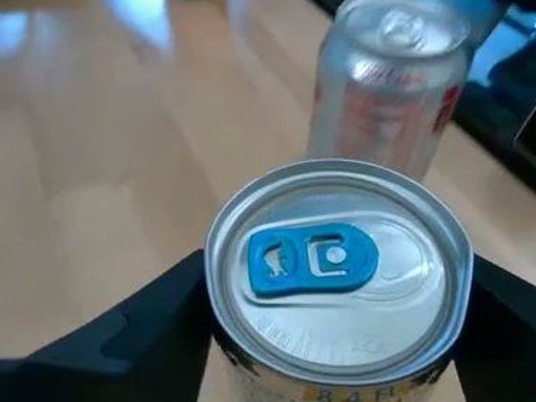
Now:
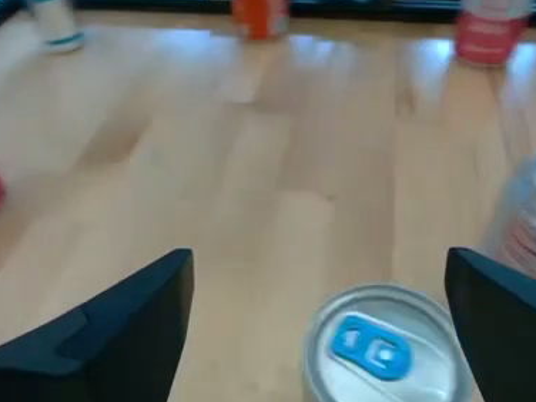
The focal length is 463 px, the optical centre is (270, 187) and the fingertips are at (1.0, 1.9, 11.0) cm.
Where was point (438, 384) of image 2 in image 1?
[418, 256]
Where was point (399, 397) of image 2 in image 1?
[385, 299]
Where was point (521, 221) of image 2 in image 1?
[360, 91]
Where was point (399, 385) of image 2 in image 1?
[376, 284]
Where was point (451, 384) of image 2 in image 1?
[432, 246]
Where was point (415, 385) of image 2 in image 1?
[394, 273]
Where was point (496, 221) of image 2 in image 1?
[326, 108]
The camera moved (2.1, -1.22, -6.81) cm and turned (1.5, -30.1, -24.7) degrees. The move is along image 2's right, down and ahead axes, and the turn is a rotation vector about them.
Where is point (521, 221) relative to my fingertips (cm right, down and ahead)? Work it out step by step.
Match in image 1: (360, 91)
Lens distortion: small
Without the rotation = (360, 91) rotated by (-1.5, 30.1, 24.7) degrees = (709, 200)
Disparity in x = 709 − 521 = 188 px
Pixels from centre = 709 − 270 = 439 px
Depth = (focal length × move right − pixels from centre × move ahead) / disparity = (463 × 2.1 − 439 × (-6.81)) / 188 = (972.3 − (-2989.59)) / 188 = 3961.89 / 188 = 21.1 cm
Right of the camera = (x − centre x) × depth / focal length = (521 − 270) × 21.1 / 463 = 11.4 cm
Down from the camera = (y − centre y) × depth / focal length = (221 − 187) × 21.1 / 463 = 1.5 cm
From the fingertips = (right, down, depth) − fingertips = (11.4, 1.5, 21.1) − (1.0, 1.9, 11.0) = (10.4, -0.4, 10.1) cm
Between the fingers? no
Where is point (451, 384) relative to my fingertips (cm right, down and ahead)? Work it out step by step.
Match in image 1: (432, 246)
Lens distortion: small
Without the rotation = (432, 246) rotated by (-1.5, 30.1, 24.7) degrees = (730, 440)
Disparity in x = 730 − 451 = 279 px
Pixels from centre = 730 − 270 = 460 px
Depth = (focal length × move right − pixels from centre × move ahead) / disparity = (463 × 2.1 − 460 × (-6.81)) / 279 = (972.3 − (-3132.6)) / 279 = 4104.9 / 279 = 14.7 cm
Right of the camera = (x − centre x) × depth / focal length = (451 − 270) × 14.7 / 463 = 5.7 cm
Down from the camera = (y − centre y) × depth / focal length = (384 − 187) × 14.7 / 463 = 6.3 cm
From the fingertips = (right, down, depth) − fingertips = (5.7, 6.3, 14.7) − (1.0, 1.9, 11.0) = (4.7, 4.4, 3.7) cm
Between the fingers? no
